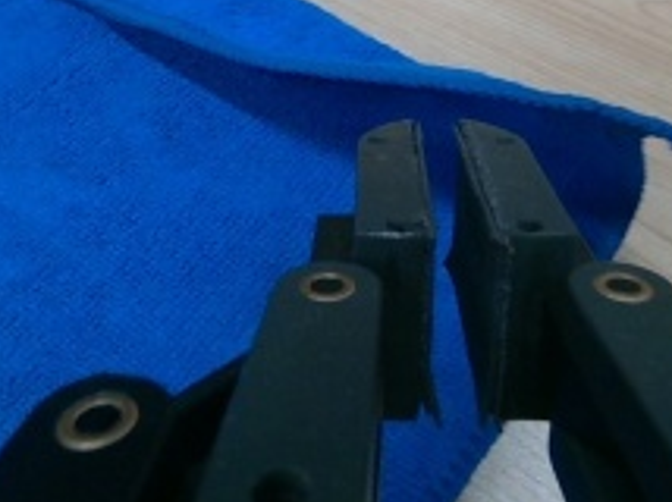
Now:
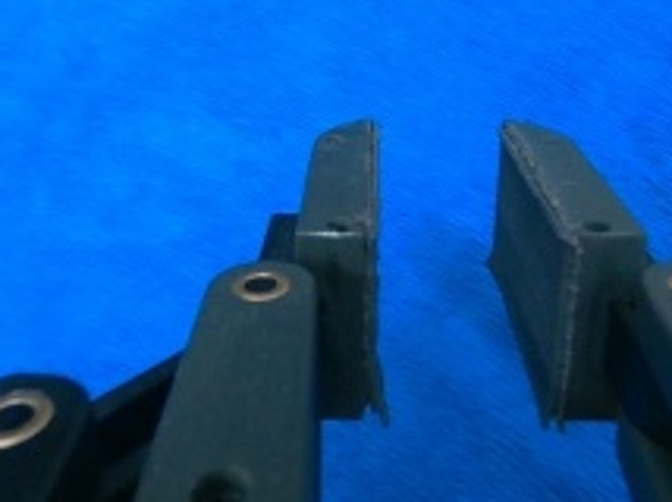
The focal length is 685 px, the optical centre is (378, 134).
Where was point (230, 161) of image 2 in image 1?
[61, 207]
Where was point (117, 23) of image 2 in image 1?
out of view
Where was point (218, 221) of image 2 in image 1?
[47, 261]
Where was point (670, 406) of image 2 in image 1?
on the gripper
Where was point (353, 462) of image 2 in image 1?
hidden
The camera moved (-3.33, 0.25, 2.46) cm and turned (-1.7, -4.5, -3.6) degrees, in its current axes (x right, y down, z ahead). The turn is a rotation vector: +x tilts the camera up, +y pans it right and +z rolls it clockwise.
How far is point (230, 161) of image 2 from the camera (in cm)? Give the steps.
Same point in image 1: (61, 207)
Lens distortion: small
With the camera's turn undone = (61, 207) rotated by (1.7, 4.5, 3.6) degrees = (122, 167)
Parallax in x = 122 - 230 = -108 px
Pixels from centre = 122 - 378 = -256 px
Depth = (focal length * move right - pixels from centre * move ahead) / parallax = (685 * (-3.33) - (-256) * 2.46) / (-108) = (-2281.05 - (-629.76)) / (-108) = -1651.29 / (-108) = 15.3 cm
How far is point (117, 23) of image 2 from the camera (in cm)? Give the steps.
Same point in image 1: out of view, so can't triangulate
Depth by eye ≈ 17.0 cm
